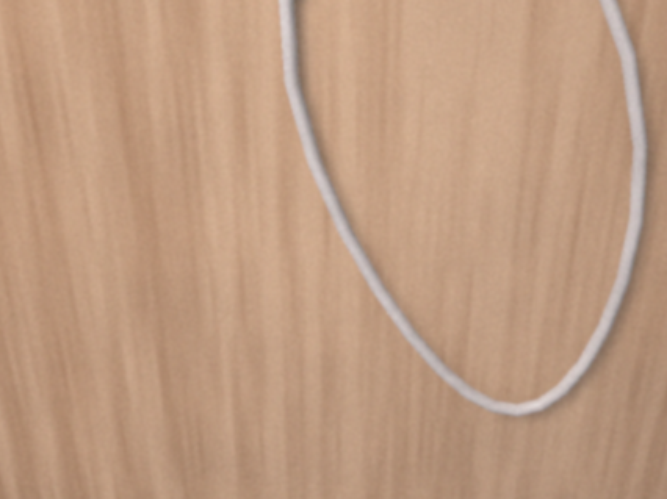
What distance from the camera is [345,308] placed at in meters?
0.296

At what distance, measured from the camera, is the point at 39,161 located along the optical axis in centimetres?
27.7

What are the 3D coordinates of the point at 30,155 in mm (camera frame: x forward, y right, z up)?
(277, -94, 29)

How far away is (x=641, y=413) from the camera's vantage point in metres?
0.311

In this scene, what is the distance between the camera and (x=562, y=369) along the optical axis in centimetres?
30.3

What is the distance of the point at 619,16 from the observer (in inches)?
9.47

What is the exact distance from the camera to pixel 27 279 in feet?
0.978

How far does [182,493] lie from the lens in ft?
1.118

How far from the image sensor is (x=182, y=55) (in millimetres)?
258

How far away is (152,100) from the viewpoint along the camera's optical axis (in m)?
0.266
